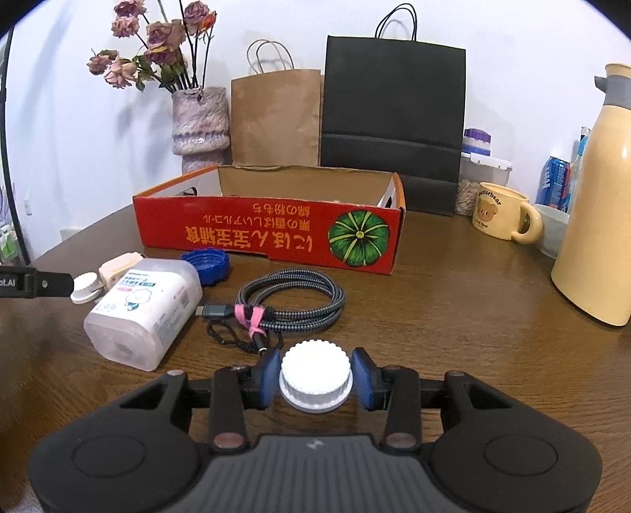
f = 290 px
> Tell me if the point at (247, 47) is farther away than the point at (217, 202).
Yep.
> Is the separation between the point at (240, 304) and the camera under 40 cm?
Yep.
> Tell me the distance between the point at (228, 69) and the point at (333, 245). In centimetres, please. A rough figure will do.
57
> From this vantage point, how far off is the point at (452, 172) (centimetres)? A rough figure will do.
46
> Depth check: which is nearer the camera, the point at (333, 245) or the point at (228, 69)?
point at (333, 245)
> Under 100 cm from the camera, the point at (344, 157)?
Yep.
